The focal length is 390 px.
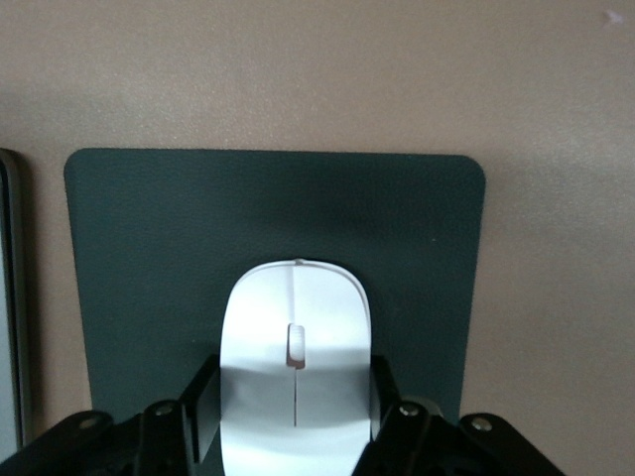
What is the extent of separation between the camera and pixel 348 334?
0.141 m

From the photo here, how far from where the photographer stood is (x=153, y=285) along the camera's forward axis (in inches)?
6.25

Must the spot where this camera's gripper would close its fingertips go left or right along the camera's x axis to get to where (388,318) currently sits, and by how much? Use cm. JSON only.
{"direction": "right", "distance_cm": 3.9}

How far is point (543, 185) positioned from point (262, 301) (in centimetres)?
11.7

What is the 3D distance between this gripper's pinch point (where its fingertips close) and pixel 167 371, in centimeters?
5.7

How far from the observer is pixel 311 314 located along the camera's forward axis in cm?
14.0

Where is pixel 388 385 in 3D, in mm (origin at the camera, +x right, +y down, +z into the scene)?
(24, 50, 134)

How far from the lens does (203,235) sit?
15.4 cm

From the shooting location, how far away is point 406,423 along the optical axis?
0.357ft

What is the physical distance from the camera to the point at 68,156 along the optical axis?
0.148 metres

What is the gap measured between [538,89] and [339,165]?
3.08 inches

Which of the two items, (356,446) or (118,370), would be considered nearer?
(356,446)

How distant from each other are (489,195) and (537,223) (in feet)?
0.074

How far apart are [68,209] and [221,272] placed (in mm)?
66

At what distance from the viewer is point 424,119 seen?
0.472 feet

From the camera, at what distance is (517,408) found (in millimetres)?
169

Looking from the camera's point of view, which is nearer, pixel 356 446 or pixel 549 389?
pixel 356 446

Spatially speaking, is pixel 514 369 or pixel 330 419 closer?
pixel 330 419

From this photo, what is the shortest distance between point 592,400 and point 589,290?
0.169 feet

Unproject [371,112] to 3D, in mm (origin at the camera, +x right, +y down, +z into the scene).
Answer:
(19, -49, 144)

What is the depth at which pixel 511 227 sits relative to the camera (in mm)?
152

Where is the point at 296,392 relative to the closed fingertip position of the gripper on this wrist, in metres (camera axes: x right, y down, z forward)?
(0.001, -0.007, -0.024)

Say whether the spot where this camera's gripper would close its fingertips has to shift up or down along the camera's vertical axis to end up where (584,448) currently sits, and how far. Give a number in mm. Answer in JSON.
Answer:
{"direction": "down", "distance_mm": 31}

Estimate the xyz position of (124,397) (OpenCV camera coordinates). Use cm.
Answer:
(-8.7, 6.9, 17.0)

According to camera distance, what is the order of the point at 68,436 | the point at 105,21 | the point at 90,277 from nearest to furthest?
the point at 68,436 < the point at 105,21 < the point at 90,277

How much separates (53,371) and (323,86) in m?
0.168

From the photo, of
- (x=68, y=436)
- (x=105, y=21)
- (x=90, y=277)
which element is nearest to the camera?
(x=68, y=436)
